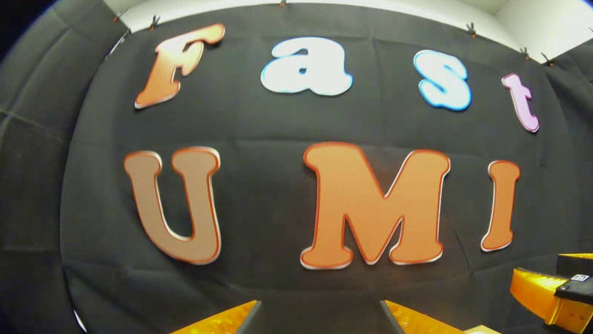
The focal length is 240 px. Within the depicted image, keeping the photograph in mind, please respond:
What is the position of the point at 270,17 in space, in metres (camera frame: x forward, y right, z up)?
(0.660, -0.101, 0.579)

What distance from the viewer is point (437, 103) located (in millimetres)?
563

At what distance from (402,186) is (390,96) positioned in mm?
270

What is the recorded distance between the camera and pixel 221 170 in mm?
543

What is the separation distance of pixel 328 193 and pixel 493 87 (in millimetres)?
732

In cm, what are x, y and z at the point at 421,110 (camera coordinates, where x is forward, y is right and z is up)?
(56.2, 32.7, 18.2)

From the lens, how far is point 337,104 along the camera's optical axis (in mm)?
566

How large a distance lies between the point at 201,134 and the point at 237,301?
1.627 feet

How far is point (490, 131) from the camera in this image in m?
0.549

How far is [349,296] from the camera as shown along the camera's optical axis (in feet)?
1.669

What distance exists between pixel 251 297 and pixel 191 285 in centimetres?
17.7

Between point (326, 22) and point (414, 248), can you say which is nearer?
point (414, 248)

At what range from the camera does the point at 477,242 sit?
0.507 m

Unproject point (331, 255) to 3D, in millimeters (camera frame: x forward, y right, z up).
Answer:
(507, 79, -228)

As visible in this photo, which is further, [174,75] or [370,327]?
[174,75]

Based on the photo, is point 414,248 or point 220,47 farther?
point 220,47

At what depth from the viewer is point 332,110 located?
22.18 inches

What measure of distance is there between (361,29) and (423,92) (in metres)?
0.312

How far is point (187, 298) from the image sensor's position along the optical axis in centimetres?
53.2

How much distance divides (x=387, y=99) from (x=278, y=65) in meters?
0.306

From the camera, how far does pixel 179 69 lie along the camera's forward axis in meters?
0.622
